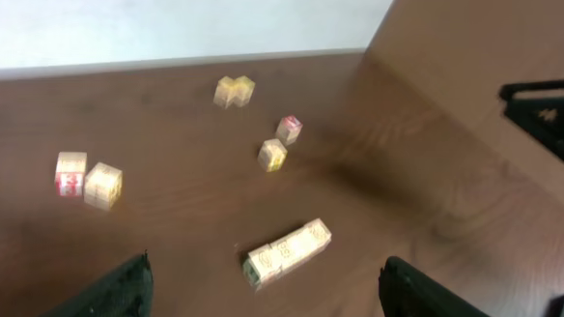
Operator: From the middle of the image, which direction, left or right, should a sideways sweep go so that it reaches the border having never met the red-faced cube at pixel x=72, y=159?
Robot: right
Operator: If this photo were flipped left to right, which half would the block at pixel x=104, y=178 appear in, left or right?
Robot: right
